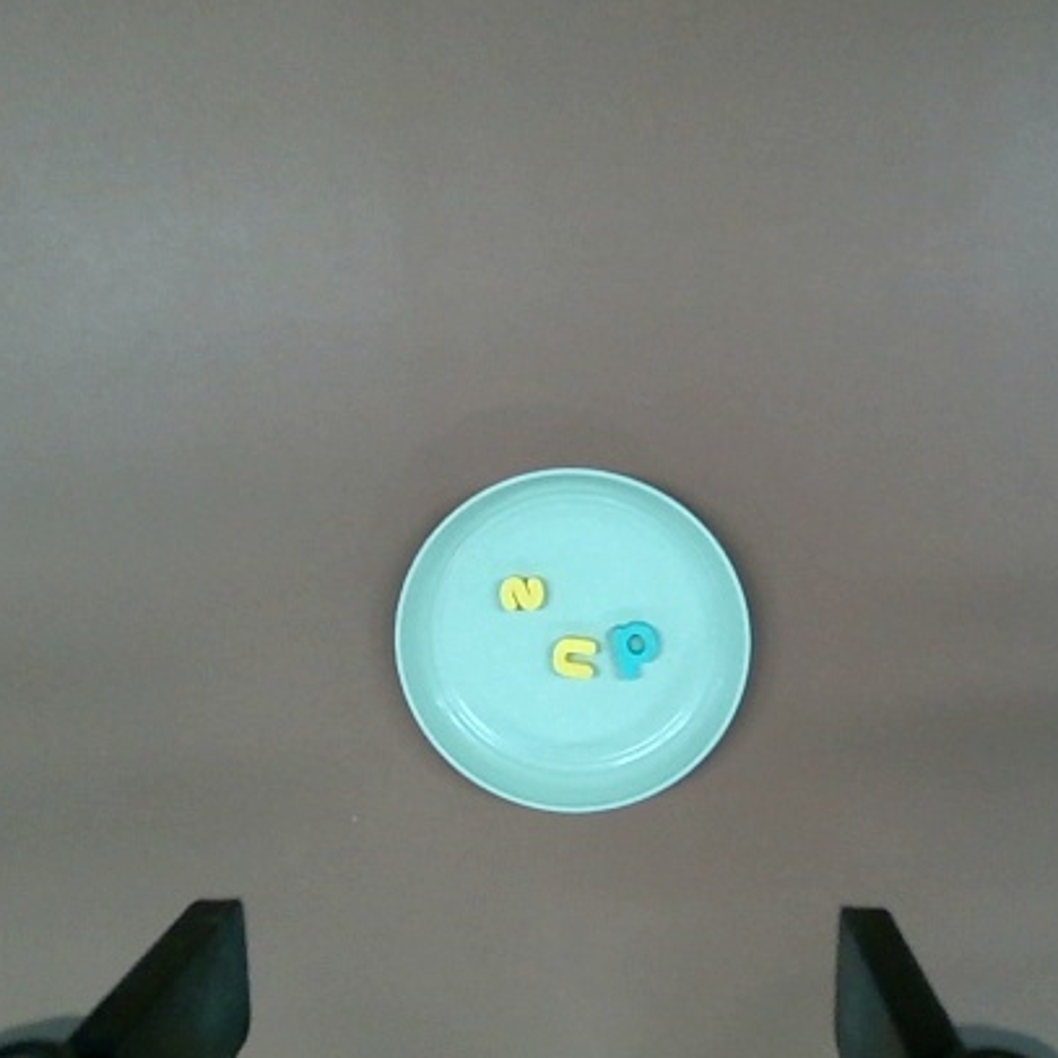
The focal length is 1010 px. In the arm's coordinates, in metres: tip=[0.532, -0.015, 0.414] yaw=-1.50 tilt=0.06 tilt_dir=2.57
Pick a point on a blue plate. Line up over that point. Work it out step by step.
Blue plate: pixel (573, 617)
Spot straight below the gripper: (616, 551)
Gap right in the picture ≈ -0.025 m
Gap up in the picture ≈ -0.038 m
Picture right, in the arm's axes = (cos(yaw), sin(yaw)) = (cos(-1.50), sin(-1.50)) = (0.071, -0.997)
Picture up, in the arm's axes = (-sin(yaw), cos(yaw)) = (0.997, 0.071)
Move = gap right × picture right + gap up × picture up = -0.025 × (0.071, -0.997) + (-0.038) × (0.997, 0.071) = (-0.040, 0.022) m
Target = tip + move = (0.532, -0.015) + (-0.040, 0.022) = (0.492, 0.007) m
Length of the move = √((-0.040)² + 0.022²) = 0.046 m
Already lined up (within 0.02 m)? 0.046 ≥ 0.02, so no
